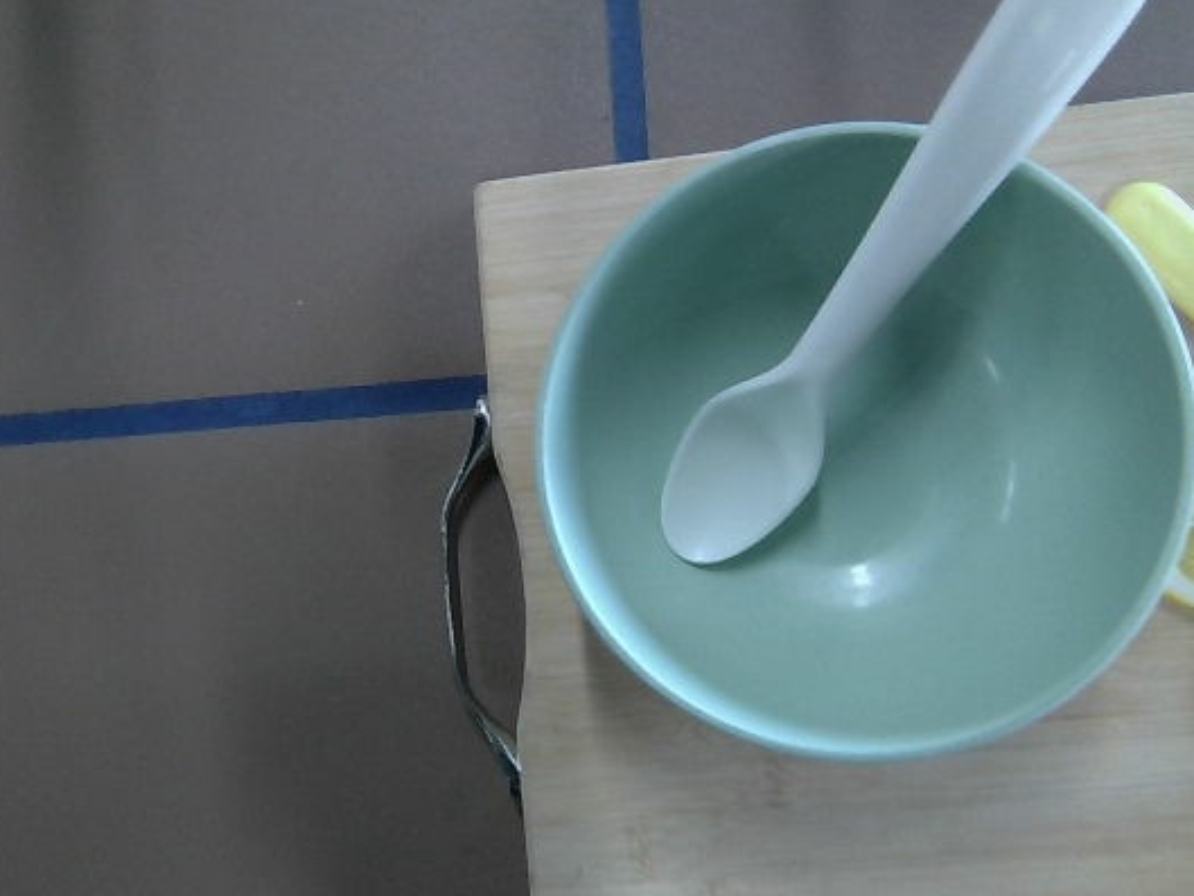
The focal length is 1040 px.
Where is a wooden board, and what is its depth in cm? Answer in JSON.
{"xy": [1100, 847], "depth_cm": 28.1}
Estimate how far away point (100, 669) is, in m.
0.329
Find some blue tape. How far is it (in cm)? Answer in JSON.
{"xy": [429, 396], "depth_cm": 32.2}
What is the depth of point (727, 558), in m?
0.272
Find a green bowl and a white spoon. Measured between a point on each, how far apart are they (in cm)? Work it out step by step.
Green bowl: pixel (985, 538), depth ≈ 25.5 cm
White spoon: pixel (750, 452), depth ≈ 26.0 cm
Gap across the image ≈ 6.0 cm
Depth gap = 26.0 − 25.5 = 0.5 cm
Total distance = √(gap across the image² + depth gap²) = √(6.0² + 0.5²) = 6.0 cm
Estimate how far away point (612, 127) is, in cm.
31.9
